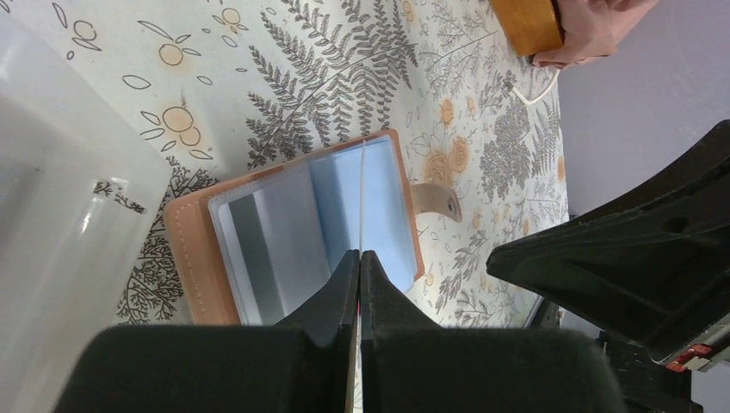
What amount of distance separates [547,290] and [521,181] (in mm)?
266

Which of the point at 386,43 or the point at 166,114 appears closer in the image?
the point at 166,114

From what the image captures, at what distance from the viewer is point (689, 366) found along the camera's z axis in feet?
0.531

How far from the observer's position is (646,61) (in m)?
0.509

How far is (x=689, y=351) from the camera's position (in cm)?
15.9

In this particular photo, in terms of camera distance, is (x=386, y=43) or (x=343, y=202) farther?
(x=386, y=43)

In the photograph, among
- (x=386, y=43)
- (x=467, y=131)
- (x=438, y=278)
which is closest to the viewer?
(x=386, y=43)

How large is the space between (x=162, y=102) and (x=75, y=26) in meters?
0.032

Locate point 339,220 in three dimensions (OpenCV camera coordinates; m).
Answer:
(-0.014, 0.005, 0.189)

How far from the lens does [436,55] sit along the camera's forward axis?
282mm

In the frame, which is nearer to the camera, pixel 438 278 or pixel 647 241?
pixel 647 241

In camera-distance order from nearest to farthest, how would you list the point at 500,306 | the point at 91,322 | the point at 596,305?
the point at 91,322 < the point at 596,305 < the point at 500,306

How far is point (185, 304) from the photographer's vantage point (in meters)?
0.145

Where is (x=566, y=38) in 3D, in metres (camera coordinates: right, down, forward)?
(0.200, -0.173, 0.368)

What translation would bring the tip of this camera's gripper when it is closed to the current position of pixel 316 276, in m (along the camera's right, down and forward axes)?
(-0.022, 0.013, 0.030)

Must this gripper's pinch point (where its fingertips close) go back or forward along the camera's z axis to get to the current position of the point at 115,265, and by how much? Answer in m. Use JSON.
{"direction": "back", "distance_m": 0.053}

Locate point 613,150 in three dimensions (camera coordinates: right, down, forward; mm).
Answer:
(395, -97, 587)

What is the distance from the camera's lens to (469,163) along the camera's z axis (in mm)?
329

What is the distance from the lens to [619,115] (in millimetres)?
560

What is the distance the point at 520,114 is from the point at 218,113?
36.6cm

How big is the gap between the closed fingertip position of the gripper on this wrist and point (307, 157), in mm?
63

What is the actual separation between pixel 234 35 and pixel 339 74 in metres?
0.063

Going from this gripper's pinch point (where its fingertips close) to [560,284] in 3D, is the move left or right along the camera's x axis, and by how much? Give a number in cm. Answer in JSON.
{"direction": "right", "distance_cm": 10.0}

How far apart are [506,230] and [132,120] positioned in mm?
361

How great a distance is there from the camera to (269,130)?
0.567 ft

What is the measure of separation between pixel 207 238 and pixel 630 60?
62.1 centimetres

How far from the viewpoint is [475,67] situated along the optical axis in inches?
13.14
